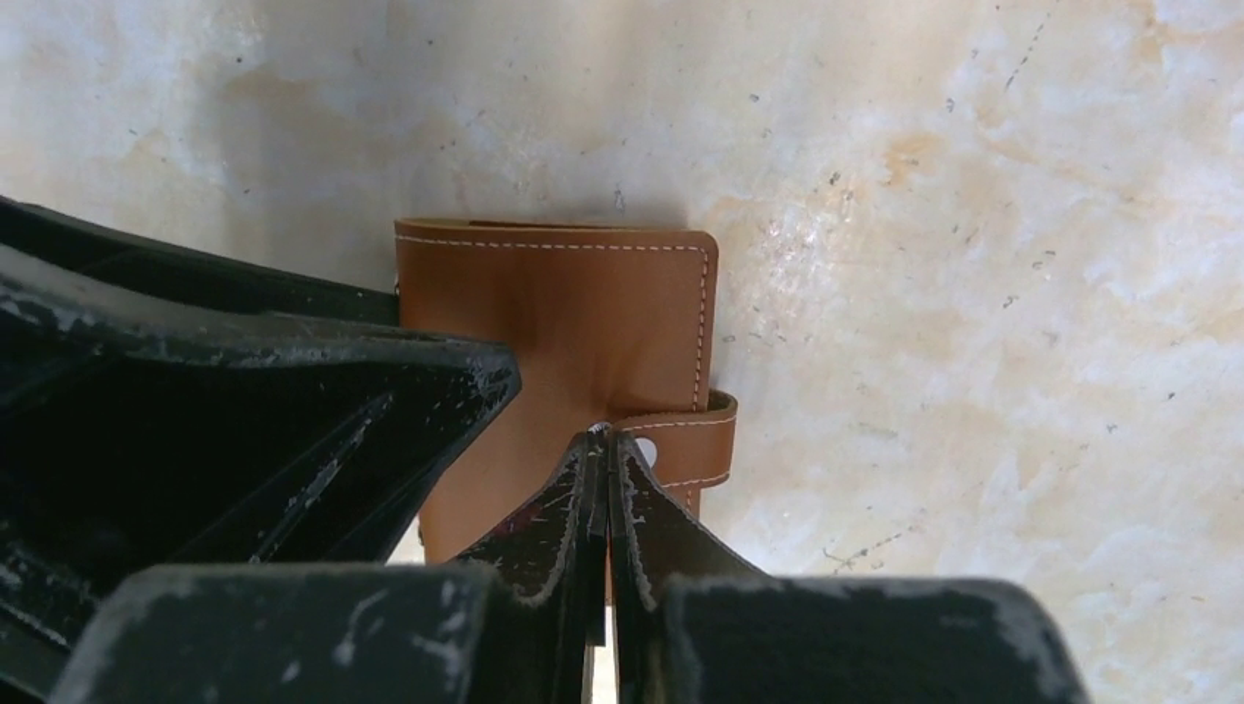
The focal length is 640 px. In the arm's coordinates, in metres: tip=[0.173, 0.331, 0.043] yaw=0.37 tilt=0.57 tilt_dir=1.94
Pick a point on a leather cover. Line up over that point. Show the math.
Leather cover: pixel (588, 297)
Going straight down, the gripper lands at: (606, 420)
Offset right in the image ≈ -0.004 m
Offset up in the image ≈ 0.032 m
Image right, in the arm's axes = (cos(yaw), sin(yaw)) = (cos(0.37), sin(0.37)) = (0.932, 0.362)
Image up, in the arm's axes = (-sin(yaw), cos(yaw)) = (-0.362, 0.932)
Move = offset right × image right + offset up × image up = -0.004 × (0.932, 0.362) + 0.032 × (-0.362, 0.932) = (-0.015, 0.028) m
New position = tip + move = (0.173, 0.331) + (-0.015, 0.028) = (0.158, 0.359) m
Distance to move = √((-0.015)² + 0.028²) = 0.032 m
Lined up before moving (within 0.02 m)? 0.032 ≥ 0.02, so no
